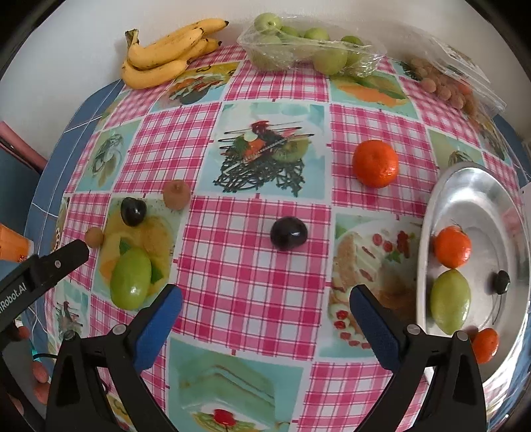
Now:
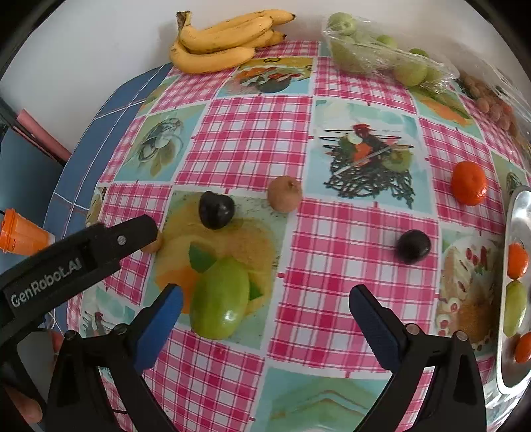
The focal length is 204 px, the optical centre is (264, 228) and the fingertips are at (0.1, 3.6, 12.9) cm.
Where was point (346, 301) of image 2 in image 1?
[225, 283]
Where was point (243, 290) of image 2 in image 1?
[144, 271]
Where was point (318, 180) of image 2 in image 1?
[209, 180]
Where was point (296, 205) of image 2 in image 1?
[187, 202]
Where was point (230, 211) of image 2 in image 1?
[141, 211]
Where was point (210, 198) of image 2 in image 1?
[127, 203]
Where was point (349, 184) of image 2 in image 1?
[235, 180]
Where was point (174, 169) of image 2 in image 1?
[113, 180]
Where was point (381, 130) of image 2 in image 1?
[281, 124]
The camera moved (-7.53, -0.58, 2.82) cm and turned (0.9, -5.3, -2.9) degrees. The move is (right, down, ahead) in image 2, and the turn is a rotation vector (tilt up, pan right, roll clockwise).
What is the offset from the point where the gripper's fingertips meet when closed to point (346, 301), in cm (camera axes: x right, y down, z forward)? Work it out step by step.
In image 1: (225, 283)
Lens distortion: too large to triangulate
Depth ~ 12.6 cm
Right of the camera ~ 5.7 cm
Down from the camera ~ 5.0 cm
From the fingertips = (right, down, depth) - fingertips = (5.7, 5.0, 12.6) - (0.1, 3.6, 12.9) = (5.6, 1.4, -0.3) cm
Between the fingers? no
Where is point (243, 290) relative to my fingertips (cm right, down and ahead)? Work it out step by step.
In image 1: (144, 271)
Lens distortion: too large to triangulate
Depth ~ 12.6 cm
Right of the camera ~ -1.4 cm
Down from the camera ~ 4.0 cm
From the fingertips = (right, down, depth) - fingertips = (-1.4, 4.0, 12.6) - (0.1, 3.6, 12.9) = (-1.5, 0.4, -0.3) cm
Between the fingers? yes
